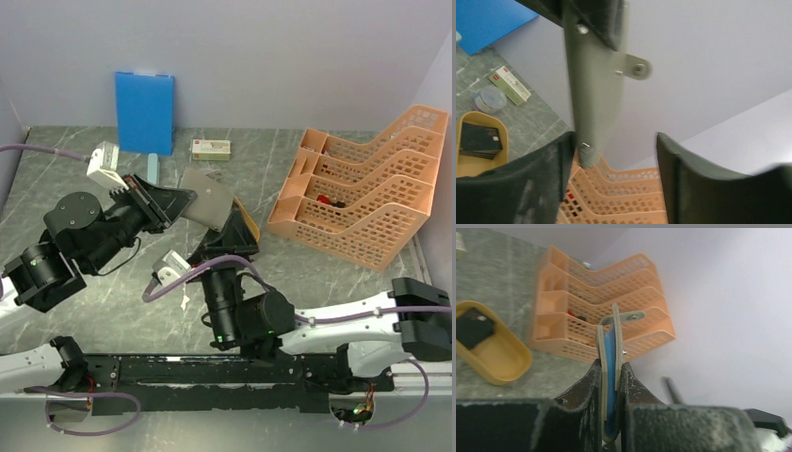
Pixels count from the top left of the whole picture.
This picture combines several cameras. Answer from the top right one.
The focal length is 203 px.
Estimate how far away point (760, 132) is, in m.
0.717
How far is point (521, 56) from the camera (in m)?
0.666
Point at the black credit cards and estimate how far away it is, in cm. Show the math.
Pixel: (479, 140)
Edge pixels: (461, 138), (501, 144)
Span in pixels = √((501 - 461)² + (144 - 138)²) = 40 px
Actual span ≈ 7.9 cm
Distance = focal length × actual span / span in pixels = 203 × 7.9 / 40 = 40.1 cm
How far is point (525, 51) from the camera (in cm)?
65.9
